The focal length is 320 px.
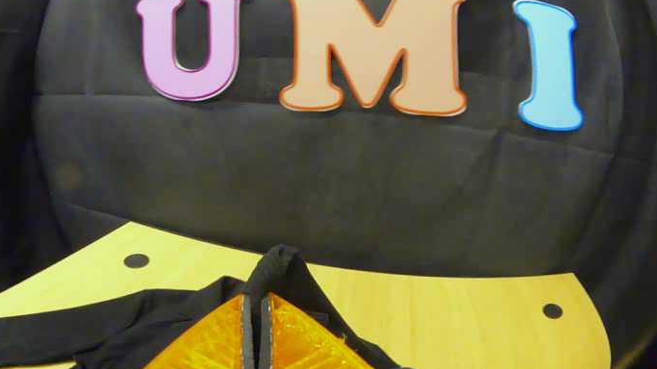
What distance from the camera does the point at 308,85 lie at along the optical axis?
56.3 cm

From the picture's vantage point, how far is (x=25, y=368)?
17.9 cm

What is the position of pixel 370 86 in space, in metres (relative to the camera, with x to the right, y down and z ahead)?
(0.084, -0.200, 0.550)

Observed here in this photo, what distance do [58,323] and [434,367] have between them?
528 mm

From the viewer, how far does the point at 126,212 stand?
0.73m

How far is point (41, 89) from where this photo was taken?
2.047 ft

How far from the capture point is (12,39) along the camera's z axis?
1.518 feet

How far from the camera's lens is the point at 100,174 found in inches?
27.24

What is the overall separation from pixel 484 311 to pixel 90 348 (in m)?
0.60

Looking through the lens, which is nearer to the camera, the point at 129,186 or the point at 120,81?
the point at 120,81

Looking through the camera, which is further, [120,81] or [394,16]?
[120,81]

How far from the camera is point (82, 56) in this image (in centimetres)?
57.8

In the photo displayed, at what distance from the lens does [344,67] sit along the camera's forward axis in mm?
543

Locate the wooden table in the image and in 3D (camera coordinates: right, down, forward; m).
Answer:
(467, 362), at (0.212, 0.269, 0.339)

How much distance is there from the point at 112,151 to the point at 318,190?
533mm

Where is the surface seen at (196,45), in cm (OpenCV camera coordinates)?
(-25.7, -33.4, 56.2)

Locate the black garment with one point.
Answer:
[25,343]

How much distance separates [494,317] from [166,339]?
51.2 cm
